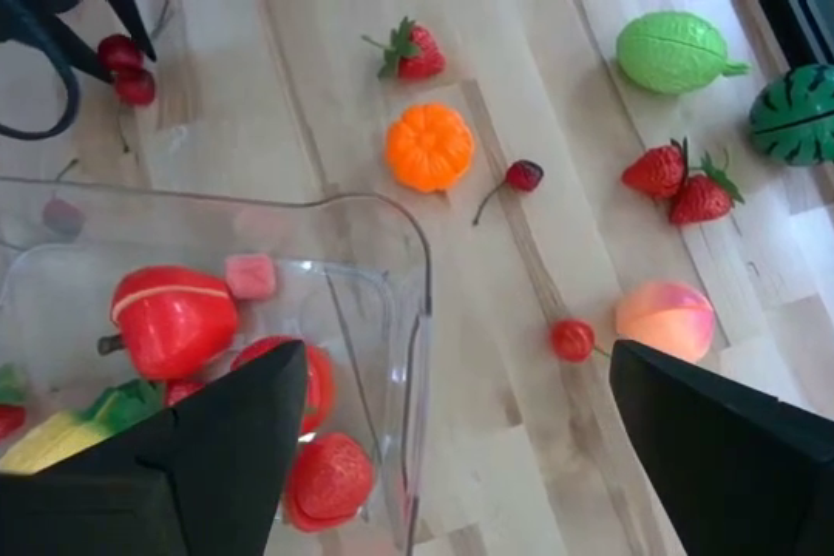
[request] The red cherry @ (x=121, y=56) is on the left or the right of the end effector?
[reply] left
[request] Starting from the current fingertip position, how should the arm move in the gripper frame to reach the light green fruit @ (x=672, y=61), in millimeters?
[reply] right: 143mm, up: 72mm, forward: 244mm
[request] Along the approach direction, how far is the red cherry @ (x=121, y=56) past the fingertips, in millimeters?
[reply] 231mm
